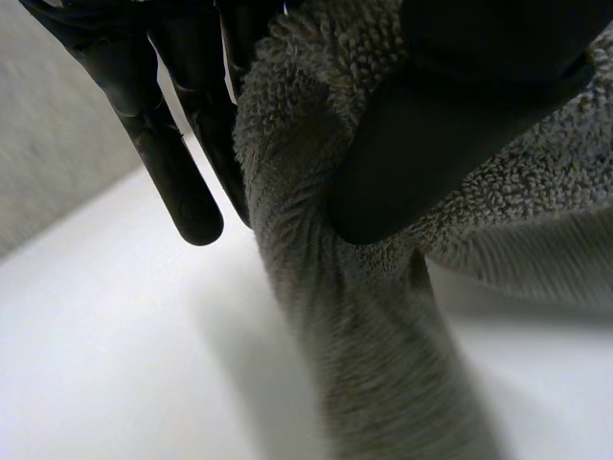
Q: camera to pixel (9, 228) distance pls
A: about 52.4 cm
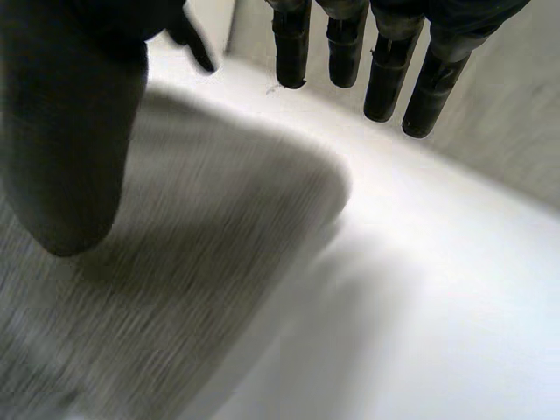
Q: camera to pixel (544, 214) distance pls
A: about 49.6 cm
